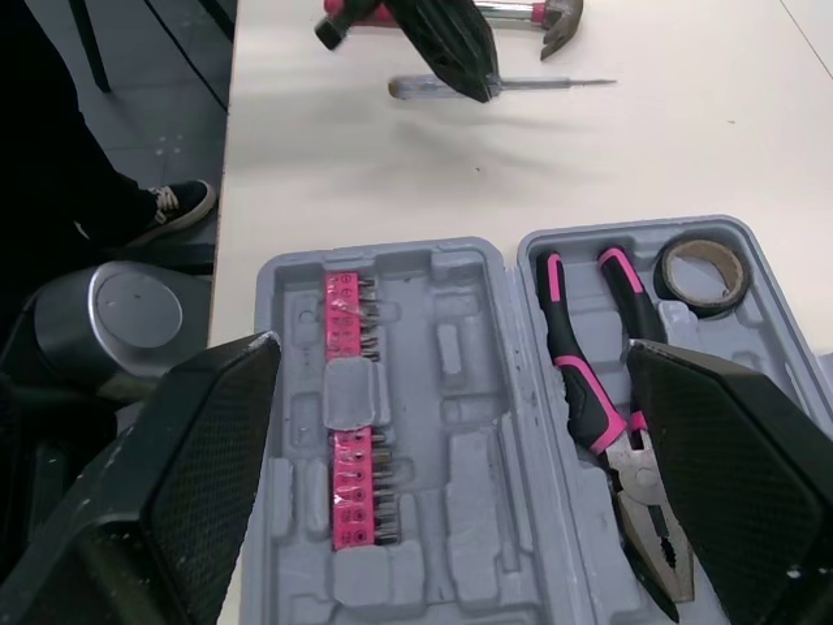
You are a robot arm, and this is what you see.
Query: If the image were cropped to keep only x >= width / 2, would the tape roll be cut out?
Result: no
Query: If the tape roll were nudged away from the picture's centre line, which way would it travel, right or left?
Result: right
